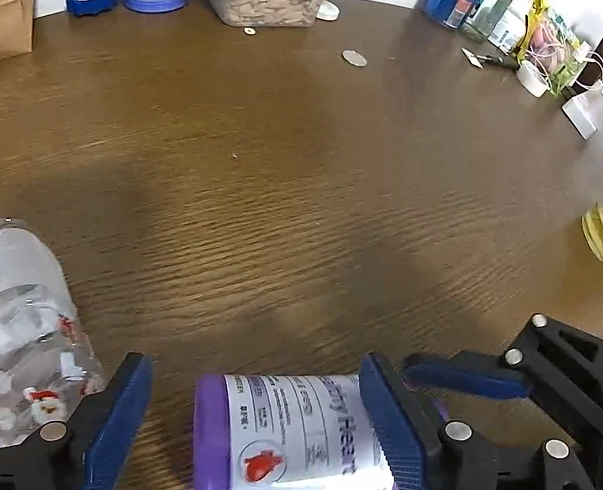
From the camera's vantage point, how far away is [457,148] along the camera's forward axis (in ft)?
0.976

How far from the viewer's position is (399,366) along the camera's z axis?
0.622ft

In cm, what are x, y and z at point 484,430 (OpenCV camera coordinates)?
(11.8, 11.2, 18.9)

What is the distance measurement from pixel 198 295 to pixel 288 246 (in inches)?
2.21

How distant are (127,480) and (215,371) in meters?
0.068

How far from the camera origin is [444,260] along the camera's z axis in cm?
23.4

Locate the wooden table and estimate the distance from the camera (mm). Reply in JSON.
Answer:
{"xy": [257, 169], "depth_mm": 220}

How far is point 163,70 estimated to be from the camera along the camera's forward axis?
23.8cm

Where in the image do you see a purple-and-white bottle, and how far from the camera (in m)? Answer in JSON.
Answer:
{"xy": [293, 456], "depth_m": 0.098}

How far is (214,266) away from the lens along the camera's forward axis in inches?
7.23

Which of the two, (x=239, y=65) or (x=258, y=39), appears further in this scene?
(x=258, y=39)

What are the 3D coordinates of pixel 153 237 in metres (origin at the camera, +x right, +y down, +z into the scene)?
(-0.076, -0.004, 0.180)

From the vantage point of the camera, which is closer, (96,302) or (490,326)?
(96,302)

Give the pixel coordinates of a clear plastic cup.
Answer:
(6, 342)

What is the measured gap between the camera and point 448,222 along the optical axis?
251mm

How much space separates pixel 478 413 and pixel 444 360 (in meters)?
0.091

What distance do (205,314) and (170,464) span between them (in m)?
0.074

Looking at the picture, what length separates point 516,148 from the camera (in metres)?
0.342

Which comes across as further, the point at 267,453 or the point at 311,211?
the point at 311,211

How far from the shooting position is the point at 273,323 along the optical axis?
0.180 meters
